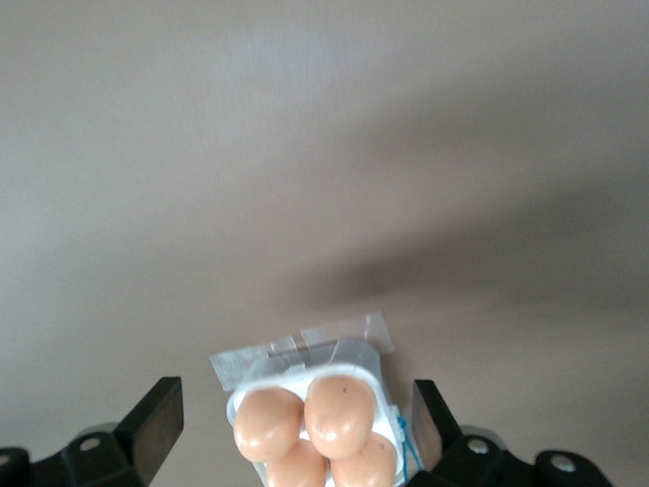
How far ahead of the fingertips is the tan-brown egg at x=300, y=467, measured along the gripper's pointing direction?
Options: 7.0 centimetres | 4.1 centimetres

7.0 centimetres

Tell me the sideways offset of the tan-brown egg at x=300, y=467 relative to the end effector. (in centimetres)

left: 0.5 centimetres

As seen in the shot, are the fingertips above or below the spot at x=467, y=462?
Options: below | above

above

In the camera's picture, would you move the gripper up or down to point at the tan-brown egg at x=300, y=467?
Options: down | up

down

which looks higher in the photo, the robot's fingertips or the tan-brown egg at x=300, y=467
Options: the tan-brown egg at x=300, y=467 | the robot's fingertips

the robot's fingertips

